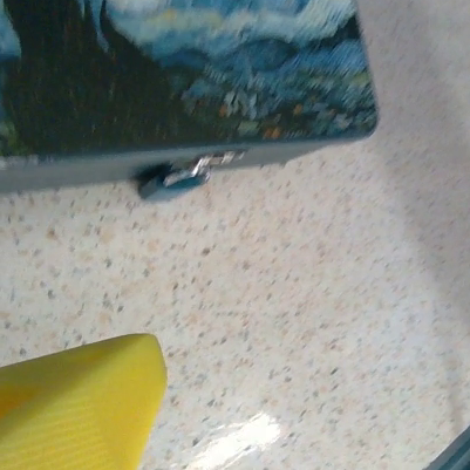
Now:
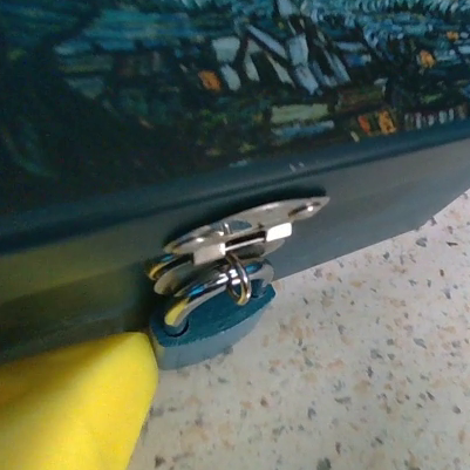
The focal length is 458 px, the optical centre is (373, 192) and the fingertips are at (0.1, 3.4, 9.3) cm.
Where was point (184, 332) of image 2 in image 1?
[170, 186]
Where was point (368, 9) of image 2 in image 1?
[281, 84]
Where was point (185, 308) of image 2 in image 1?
[175, 178]
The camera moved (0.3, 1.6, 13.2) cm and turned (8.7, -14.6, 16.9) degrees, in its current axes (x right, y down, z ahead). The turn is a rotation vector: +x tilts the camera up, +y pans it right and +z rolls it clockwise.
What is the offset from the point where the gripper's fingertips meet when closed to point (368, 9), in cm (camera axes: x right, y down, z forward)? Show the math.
In image 1: (281, 84)
Lens distortion: small
Corrected for the turn = (281, 84) rotated by (-8.7, 14.6, -16.9) degrees = (382, 170)
Disparity in y = 170 - 9 = 161 px
Pixels from centre = 170 - 192 = -22 px
Depth = (focal length · move down - pixels from centre · move ahead) / disparity = (458 · 1.6 - (-22) · 13.2) / 161 = (732.8 - (-290.4)) / 161 = 1023.2 / 161 = 6.4 cm
Right of the camera = (x - centre x) · depth / focal length = (368 - 373) · 6.4 / 458 = -0.1 cm
Down from the camera = (y - centre y) · depth / focal length = (9 - 192) · 6.4 / 458 = -2.6 cm
From the fingertips = (right, down, depth) - fingertips = (-0.1, -2.6, 6.4) - (0.1, 3.4, 9.3) = (-0.2, -6.0, -2.9) cm
Is that point where the fingertips would close? no
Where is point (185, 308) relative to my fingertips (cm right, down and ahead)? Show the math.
In image 1: (175, 178)
Lens distortion: small
Corrected for the turn = (175, 178) rotated by (-8.7, 14.6, -16.9) degrees = (313, 284)
Disparity in x = 313 - 185 = 128 px
Pixels from centre = 313 - 373 = -60 px
Depth = (focal length · move right - pixels from centre · move ahead) / disparity = (458 · 0.3 - (-60) · 13.2) / 128 = (137.4 - (-792)) / 128 = 929.4 / 128 = 7.3 cm
Right of the camera = (x - centre x) · depth / focal length = (185 - 373) · 7.3 / 458 = -3.0 cm
Down from the camera = (y - centre y) · depth / focal length = (308 - 192) · 7.3 / 458 = 1.8 cm
From the fingertips = (right, down, depth) - fingertips = (-3.0, 1.8, 7.3) - (0.1, 3.4, 9.3) = (-3.1, -1.6, -2.0) cm
Is that point where the fingertips would close? no
